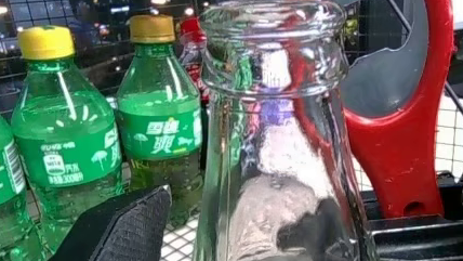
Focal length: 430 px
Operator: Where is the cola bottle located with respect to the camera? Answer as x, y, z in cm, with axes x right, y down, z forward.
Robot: -0.1, -1.9, 8.8
